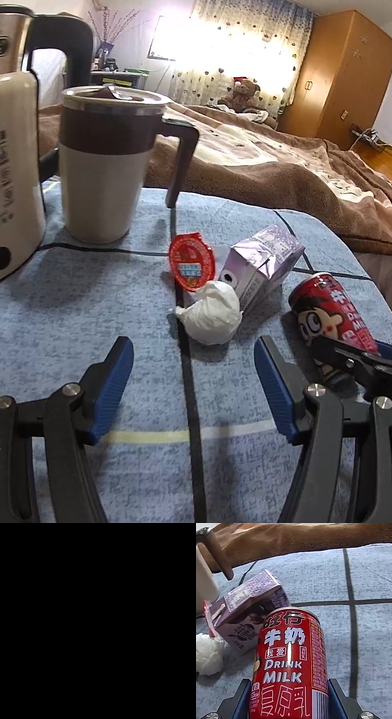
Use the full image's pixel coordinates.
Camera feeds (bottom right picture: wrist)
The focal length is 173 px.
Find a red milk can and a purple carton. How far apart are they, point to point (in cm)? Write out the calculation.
Red milk can: pixel (290, 671), depth: about 9.4 cm
Purple carton: pixel (249, 609), depth: about 14.1 cm
Difference in the image plane: about 5.5 cm
Depth difference = 14.1 - 9.4 = 4.7 cm
Distance = sqrt(difference in the image plane^2 + depth difference^2) = sqrt(5.5^2 + 4.7^2) = 7.2 cm
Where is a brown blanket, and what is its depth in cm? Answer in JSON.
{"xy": [373, 527], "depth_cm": 29.7}
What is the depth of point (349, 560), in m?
0.21
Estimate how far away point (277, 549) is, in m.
0.39
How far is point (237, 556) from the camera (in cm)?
42.0
